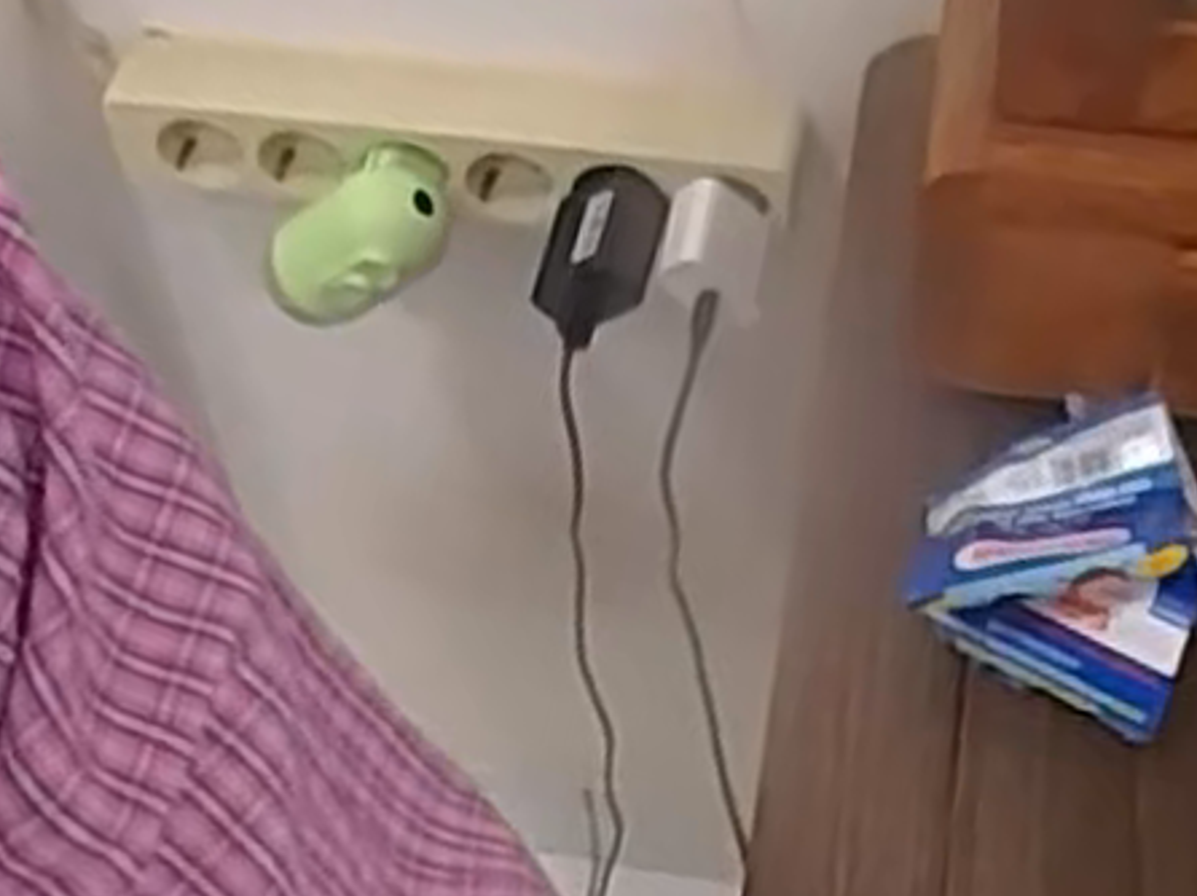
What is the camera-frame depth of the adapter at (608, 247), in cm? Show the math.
Opposite edges: (626, 166), (567, 353)
Physical size across the line of sight ≈ 7.8 cm
Size in pixels = √((626 - 567)² + (353 - 166)²) = 196 px
Focal length ≈ 2010 px
Distance from the camera = focal length · physical size / size in pixels = 2010 · 7.8 / 196 = 80.0 cm
